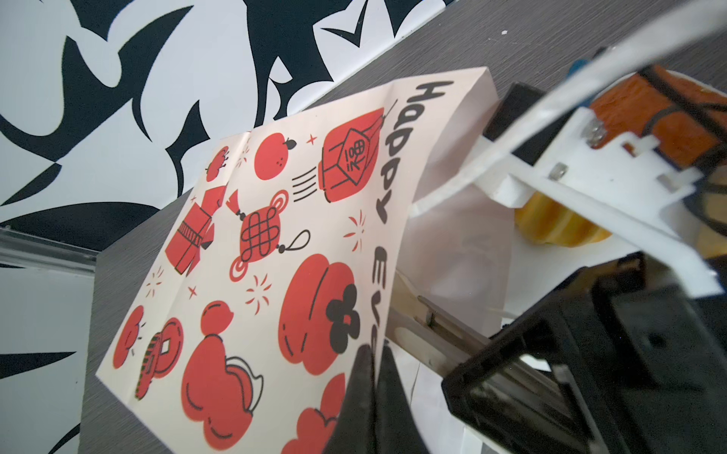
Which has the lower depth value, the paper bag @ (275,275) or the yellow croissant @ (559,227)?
That would be the paper bag.

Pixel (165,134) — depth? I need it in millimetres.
Around 380 millimetres.

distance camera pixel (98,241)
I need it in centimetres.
45.4 centimetres, roughly.

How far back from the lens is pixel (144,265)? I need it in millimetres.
Roughly 388 millimetres from the viewpoint.

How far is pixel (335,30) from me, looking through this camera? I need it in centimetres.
Looks like 38.2 centimetres.

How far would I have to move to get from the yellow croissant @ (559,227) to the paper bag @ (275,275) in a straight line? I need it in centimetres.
The distance is about 21.3 centimetres.

